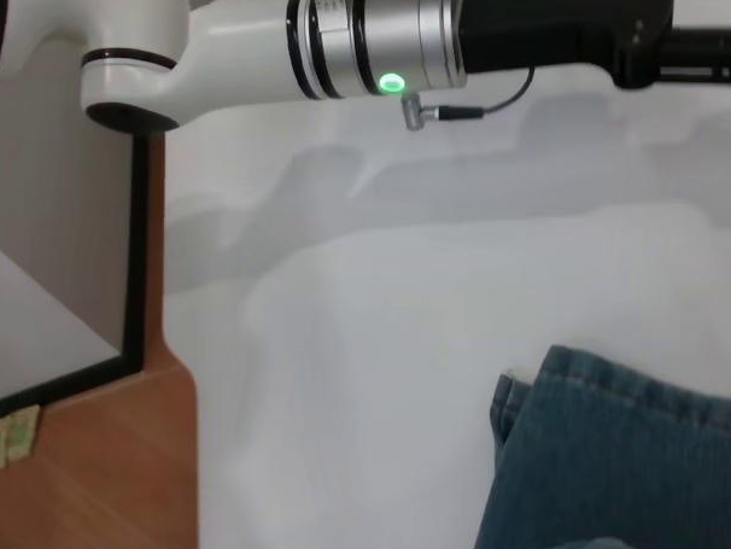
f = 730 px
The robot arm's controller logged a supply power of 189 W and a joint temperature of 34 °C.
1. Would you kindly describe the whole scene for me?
A white and silver robot arm with a glowing green light reaches across the top of the view, casting a soft shadow on a white surface. A piece of blue denim lies at the lower right. On the left there is a reddish-brown wooden surface and a black-edged panel.
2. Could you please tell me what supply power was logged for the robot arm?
The logged supply power was 189 W.
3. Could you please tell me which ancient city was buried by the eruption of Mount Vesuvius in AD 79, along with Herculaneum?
Pompeii was buried along with Herculaneum in that eruption.
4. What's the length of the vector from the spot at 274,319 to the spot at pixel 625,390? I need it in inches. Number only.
8.5
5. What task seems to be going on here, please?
A robot arm seems to be set up to handle or fold a piece of clothing.
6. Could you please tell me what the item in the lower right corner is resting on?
A white surface
